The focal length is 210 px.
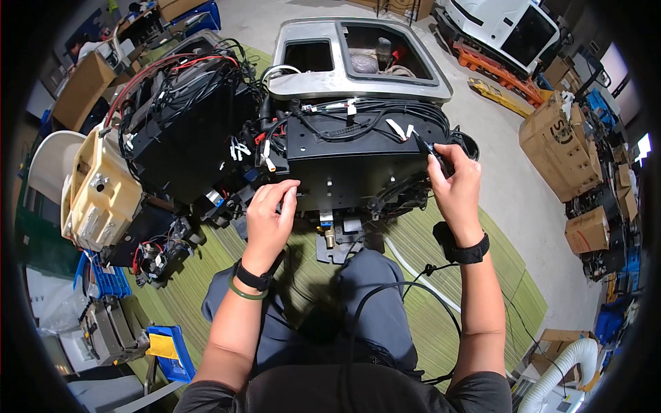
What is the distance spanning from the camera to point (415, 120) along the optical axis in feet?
1.078

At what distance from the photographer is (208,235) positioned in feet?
2.852

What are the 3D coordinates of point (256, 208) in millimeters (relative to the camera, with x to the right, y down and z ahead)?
(-104, 5, 269)

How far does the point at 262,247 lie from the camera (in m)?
0.277

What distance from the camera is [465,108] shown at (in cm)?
107.6

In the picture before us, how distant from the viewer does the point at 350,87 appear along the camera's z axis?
345mm

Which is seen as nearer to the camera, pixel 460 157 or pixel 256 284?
pixel 460 157

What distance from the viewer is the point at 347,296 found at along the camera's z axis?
41.9 cm

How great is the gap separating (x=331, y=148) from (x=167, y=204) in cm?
68.7

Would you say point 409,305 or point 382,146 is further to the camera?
point 409,305

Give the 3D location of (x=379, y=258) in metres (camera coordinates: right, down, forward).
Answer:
(0.096, 0.116, 0.443)

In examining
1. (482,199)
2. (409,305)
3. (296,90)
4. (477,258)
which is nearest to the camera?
(477,258)

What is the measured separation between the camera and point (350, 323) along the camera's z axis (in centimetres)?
39.4

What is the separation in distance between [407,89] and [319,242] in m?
0.597

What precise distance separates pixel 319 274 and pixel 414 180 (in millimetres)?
600

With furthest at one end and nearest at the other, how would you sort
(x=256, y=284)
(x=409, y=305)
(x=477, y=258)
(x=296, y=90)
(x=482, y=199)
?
(x=482, y=199) > (x=409, y=305) > (x=296, y=90) > (x=256, y=284) > (x=477, y=258)

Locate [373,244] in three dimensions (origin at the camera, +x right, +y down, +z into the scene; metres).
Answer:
(0.146, 0.152, 0.798)

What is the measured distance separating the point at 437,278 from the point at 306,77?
0.920 metres

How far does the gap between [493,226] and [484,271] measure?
92.7 centimetres

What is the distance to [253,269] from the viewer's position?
0.279 meters

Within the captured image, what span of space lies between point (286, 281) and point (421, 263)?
0.600m

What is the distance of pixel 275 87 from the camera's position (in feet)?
1.112

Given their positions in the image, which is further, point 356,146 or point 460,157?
point 356,146
